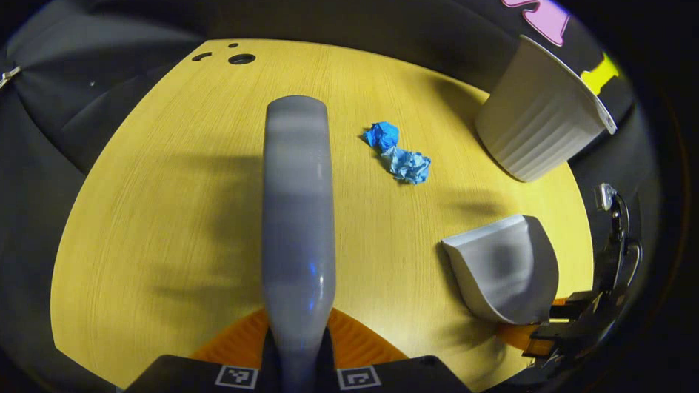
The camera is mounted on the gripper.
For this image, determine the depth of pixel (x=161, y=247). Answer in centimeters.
17.2 cm.
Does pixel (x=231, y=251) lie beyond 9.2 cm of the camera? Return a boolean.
true
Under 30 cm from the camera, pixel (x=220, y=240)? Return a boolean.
true
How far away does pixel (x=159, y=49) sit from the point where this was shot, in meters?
0.285 m, roughly.
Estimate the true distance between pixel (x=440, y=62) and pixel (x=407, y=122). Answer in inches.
They're about 10.5 in apart.
